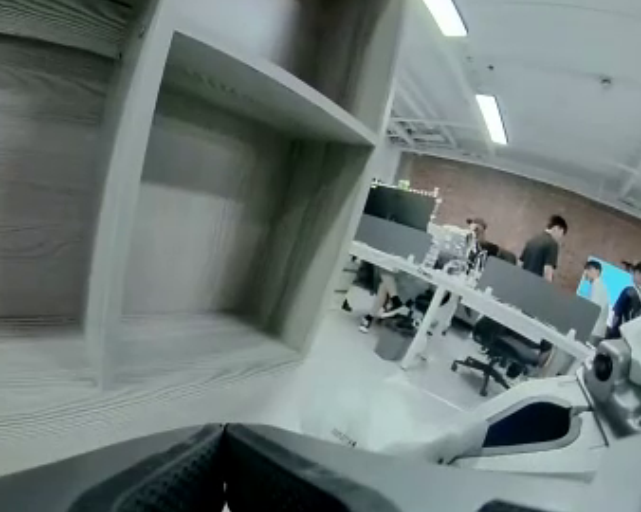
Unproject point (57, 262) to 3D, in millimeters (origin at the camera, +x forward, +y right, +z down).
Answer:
(207, -258, 0)

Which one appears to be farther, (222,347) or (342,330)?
(342,330)

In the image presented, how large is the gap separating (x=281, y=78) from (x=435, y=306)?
2.349 metres

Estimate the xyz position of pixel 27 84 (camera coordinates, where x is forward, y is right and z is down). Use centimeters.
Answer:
(14.6, -23.5, -16.6)

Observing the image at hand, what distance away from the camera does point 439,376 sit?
2.469 m

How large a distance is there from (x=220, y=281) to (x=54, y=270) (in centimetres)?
21.9

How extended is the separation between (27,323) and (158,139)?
0.798 feet

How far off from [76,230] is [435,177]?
5.375 metres

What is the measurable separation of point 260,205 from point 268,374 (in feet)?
0.747

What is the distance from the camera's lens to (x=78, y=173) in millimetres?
205

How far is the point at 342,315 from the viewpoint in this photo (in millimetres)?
3098

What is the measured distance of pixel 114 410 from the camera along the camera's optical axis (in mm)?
153

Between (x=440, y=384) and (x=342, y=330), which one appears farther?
(x=342, y=330)

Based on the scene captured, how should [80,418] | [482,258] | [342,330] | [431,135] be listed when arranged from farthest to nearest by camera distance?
[431,135]
[482,258]
[342,330]
[80,418]

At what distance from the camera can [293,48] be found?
355 millimetres

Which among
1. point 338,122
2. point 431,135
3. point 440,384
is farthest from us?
point 431,135

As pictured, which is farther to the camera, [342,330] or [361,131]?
[342,330]

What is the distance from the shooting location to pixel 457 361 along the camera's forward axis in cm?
285.8

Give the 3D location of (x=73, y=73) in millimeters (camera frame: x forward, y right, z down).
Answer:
(175, -205, -180)

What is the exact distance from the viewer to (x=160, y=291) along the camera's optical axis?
311mm

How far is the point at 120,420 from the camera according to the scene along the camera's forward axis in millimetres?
148

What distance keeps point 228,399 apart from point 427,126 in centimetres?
496.5

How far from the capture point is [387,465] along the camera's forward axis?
0.066 meters
